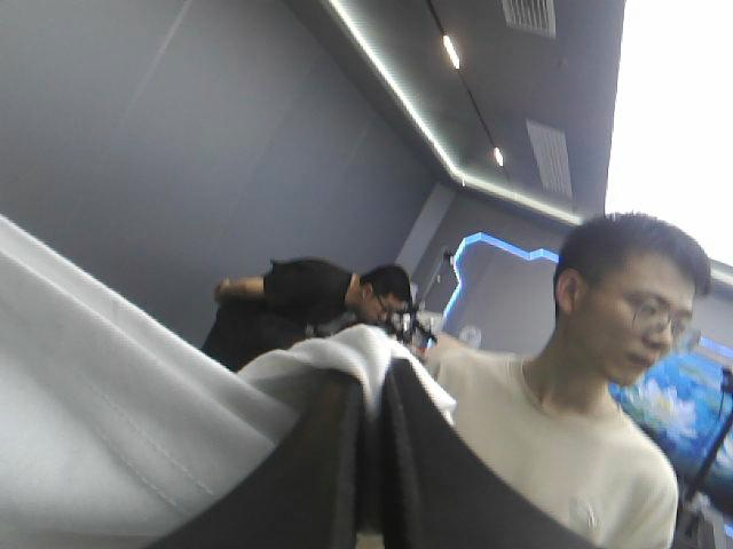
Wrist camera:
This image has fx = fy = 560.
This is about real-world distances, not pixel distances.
Q1. How far is the point at <527, 411> away from the point at <536, 305>?
A1. About 422 cm.

Q2. What distance separates the point at <551, 235> from the point at <509, 207>?
A2. About 45 cm.

Q3. Figure out whether the point at <527, 411> or the point at <551, 235> is nearer the camera.
A3. The point at <527, 411>.

Q4. The point at <501, 436> — depth?
A4. About 79 cm.

Q5. which of the point at <509, 207> and the point at <141, 294> does the camera see from farther away
A5. The point at <509, 207>.

Q6. Less than 150 cm between the lens and the point at <578, 407>? Reply YES or NO.
A6. YES.

Q7. Is the point at <536, 305> less than 1000 cm from the camera? Reply YES or NO.
A7. YES.

